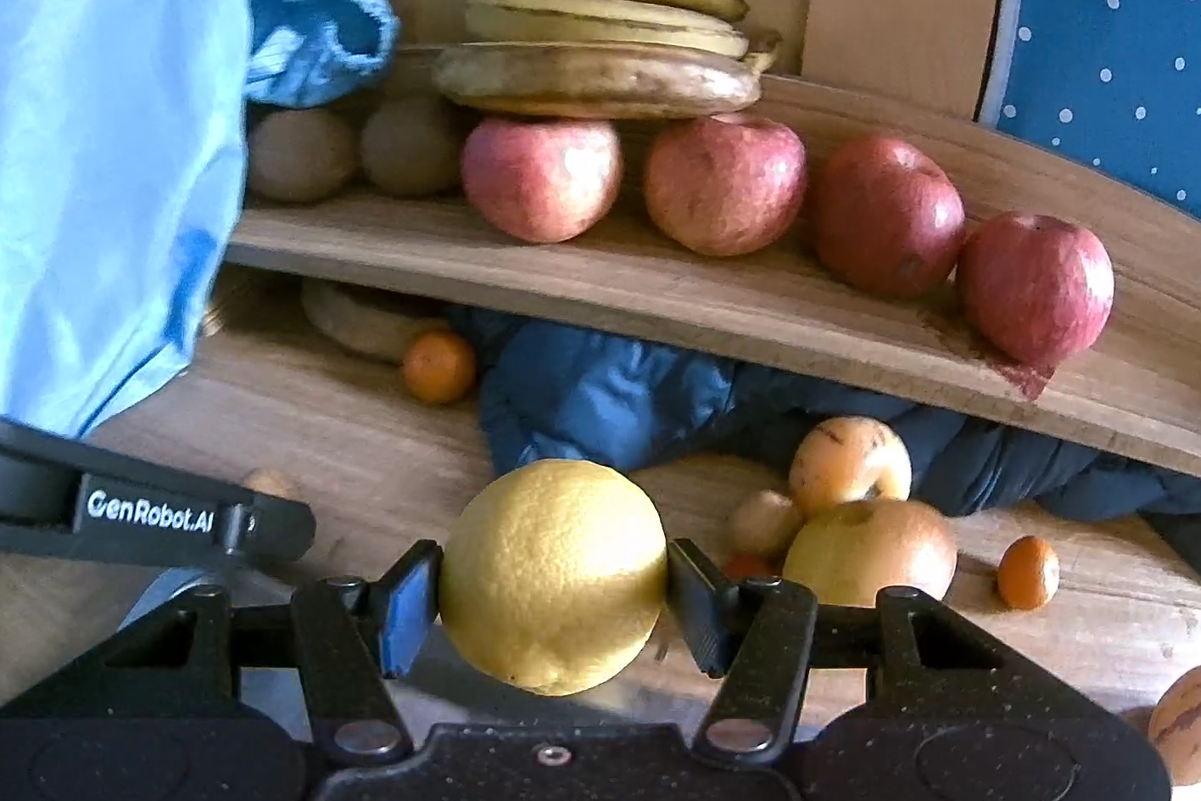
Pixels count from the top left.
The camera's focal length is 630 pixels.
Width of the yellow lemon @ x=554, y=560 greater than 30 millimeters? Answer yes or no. Yes
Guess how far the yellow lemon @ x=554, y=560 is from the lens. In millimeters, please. Roughly 116 millimeters from the viewpoint.
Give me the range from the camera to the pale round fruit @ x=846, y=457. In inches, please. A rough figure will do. Maybe 8 inches.
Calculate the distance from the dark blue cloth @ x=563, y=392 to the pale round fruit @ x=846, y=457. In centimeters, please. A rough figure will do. 11 centimeters
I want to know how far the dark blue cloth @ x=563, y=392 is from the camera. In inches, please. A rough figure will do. The camera is 9 inches from the dark blue cloth @ x=563, y=392.
